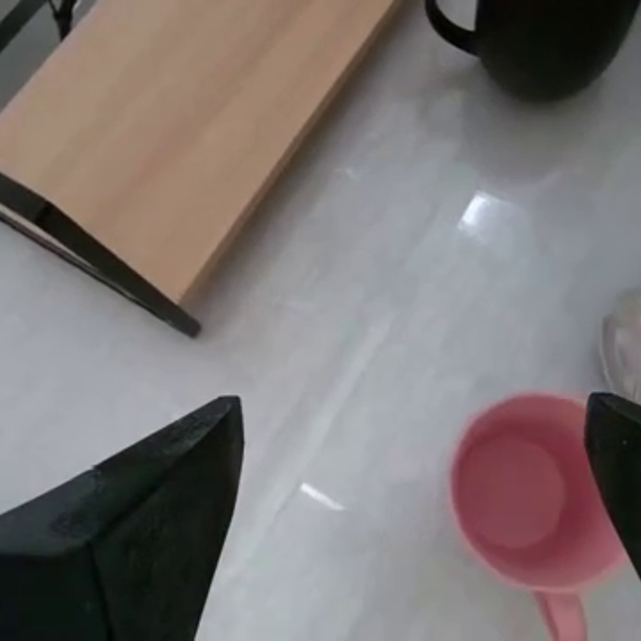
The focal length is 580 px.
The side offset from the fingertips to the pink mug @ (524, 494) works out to 8 centimeters right.
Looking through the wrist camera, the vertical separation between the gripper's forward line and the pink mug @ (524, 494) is 15 centimeters down.
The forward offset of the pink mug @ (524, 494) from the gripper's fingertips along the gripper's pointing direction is 19 centimeters.
